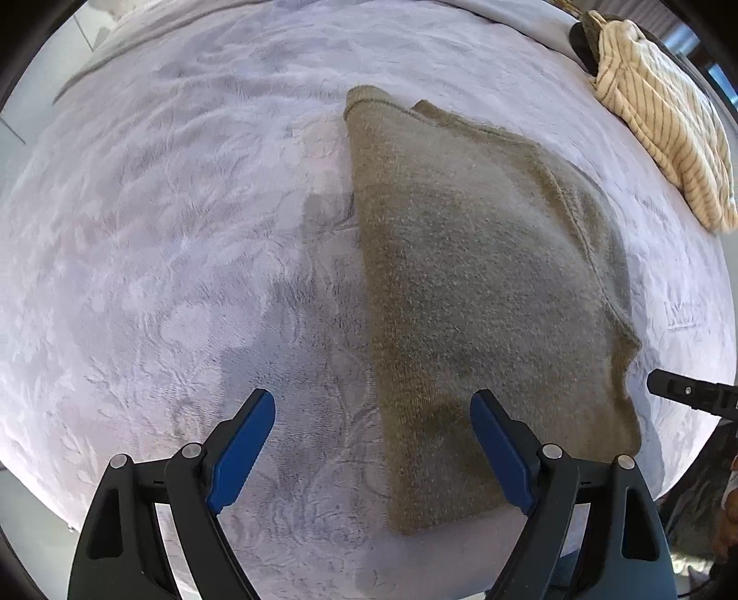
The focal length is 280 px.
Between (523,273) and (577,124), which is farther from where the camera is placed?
(577,124)

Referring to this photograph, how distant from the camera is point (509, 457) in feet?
0.24

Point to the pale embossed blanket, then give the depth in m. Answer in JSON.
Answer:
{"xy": [184, 230], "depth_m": 0.163}

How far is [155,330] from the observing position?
146 mm

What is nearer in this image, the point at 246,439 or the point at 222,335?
the point at 246,439

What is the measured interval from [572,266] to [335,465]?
0.20 m

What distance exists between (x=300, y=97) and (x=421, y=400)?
0.26m

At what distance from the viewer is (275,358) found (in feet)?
0.51

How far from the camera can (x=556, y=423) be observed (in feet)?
0.47

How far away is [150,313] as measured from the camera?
14.8 cm

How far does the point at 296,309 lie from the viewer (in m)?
0.16

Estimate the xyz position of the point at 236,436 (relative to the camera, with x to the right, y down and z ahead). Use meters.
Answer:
(-0.043, 0.039, 0.078)

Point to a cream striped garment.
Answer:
[664, 120]

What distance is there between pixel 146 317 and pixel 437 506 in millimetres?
212

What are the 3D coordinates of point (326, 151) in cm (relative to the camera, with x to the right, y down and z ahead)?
(-3.4, -12.4, 19.1)

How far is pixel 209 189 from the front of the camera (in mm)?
170

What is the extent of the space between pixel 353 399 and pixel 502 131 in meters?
0.25

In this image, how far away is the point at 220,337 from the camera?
0.15 metres

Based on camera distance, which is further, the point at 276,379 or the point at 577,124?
the point at 577,124

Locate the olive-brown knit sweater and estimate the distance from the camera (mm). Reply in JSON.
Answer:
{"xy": [485, 286], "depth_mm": 144}
